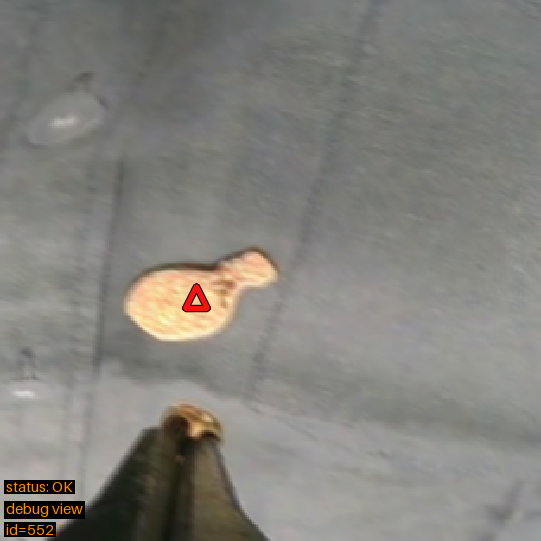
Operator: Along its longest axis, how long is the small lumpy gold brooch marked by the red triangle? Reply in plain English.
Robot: I'd say 3.2 cm.
